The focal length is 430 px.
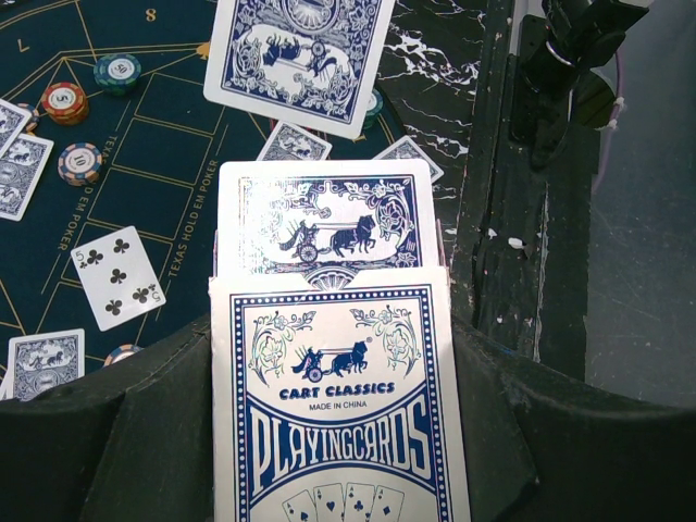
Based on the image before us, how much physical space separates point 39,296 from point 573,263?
1.798 feet

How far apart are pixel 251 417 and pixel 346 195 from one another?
66 mm

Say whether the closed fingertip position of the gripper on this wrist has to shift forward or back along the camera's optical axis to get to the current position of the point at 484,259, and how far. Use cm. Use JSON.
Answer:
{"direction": "forward", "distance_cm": 31.8}

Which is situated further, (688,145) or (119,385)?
(688,145)

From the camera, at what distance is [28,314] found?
38.7 cm

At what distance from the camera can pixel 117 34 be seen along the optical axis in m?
0.48

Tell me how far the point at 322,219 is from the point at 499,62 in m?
0.53

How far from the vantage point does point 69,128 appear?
1.455 feet

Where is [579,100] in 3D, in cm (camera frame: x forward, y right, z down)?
(54.2, 30.7, -21.1)

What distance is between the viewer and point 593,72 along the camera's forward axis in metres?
0.56

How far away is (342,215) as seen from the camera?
0.12 m

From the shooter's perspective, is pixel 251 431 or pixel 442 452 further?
pixel 251 431

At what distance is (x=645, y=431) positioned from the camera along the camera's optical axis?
0.103 ft

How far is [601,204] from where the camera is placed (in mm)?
500

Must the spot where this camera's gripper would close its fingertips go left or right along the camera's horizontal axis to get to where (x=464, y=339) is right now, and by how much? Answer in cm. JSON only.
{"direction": "right", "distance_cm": 3.4}

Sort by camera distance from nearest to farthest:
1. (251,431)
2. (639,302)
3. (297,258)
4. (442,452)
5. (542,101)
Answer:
(442,452) < (251,431) < (297,258) < (639,302) < (542,101)

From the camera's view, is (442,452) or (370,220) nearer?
(442,452)

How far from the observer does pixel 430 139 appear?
19.58 inches

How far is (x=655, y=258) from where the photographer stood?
48.8 centimetres

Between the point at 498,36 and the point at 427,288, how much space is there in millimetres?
570

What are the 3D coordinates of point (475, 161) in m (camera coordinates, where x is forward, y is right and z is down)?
(0.503, 0.161, -0.122)

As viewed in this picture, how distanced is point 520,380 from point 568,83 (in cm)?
53.7

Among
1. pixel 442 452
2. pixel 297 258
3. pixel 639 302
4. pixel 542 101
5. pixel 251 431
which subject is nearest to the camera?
pixel 442 452

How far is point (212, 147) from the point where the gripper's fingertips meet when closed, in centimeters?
36.5

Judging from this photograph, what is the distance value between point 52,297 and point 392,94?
422 millimetres

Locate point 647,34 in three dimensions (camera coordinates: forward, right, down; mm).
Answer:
(592, 432, -324)

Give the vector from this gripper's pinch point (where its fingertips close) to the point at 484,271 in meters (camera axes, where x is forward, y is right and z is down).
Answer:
(0.314, 0.159, -0.011)
